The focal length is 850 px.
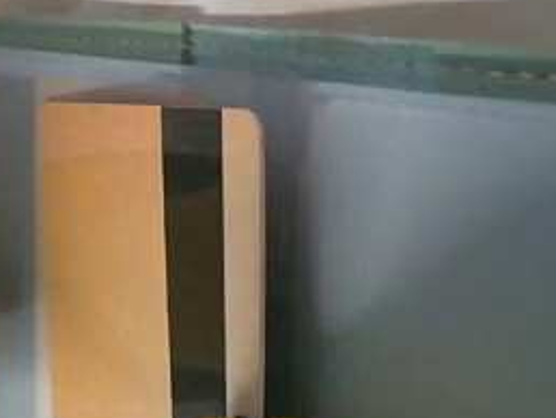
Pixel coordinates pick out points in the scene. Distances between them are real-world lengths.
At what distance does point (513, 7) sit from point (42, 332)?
8.8 cm

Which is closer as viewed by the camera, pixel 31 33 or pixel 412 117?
pixel 412 117

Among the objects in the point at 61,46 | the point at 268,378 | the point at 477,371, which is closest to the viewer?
the point at 477,371

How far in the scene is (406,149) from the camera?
90 mm

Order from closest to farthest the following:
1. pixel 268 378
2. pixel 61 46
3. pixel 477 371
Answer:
pixel 477 371, pixel 268 378, pixel 61 46

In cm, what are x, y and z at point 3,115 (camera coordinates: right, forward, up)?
(-4.7, 14.3, 1.6)

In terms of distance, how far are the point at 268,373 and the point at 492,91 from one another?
4.7cm

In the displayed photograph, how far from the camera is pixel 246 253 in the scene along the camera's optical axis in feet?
0.319

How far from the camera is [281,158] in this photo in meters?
0.103

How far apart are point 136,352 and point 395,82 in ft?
0.164

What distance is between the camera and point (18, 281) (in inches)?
5.51

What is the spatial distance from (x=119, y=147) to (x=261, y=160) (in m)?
0.025

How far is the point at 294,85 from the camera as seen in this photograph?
101 millimetres

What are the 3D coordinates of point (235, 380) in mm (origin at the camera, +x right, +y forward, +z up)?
(-5, 100, -20)

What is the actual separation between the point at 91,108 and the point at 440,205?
0.051 meters

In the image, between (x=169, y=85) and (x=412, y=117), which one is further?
(x=169, y=85)

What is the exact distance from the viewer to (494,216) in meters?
0.084

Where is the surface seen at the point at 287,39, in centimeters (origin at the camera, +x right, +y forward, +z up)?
(0.1, 10.4, 2.1)

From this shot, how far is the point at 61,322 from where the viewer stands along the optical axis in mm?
127

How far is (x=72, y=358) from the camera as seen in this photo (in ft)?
0.412

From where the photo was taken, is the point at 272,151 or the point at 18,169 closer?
the point at 272,151

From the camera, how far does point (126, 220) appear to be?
11.2 centimetres

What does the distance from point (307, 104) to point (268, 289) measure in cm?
2.4
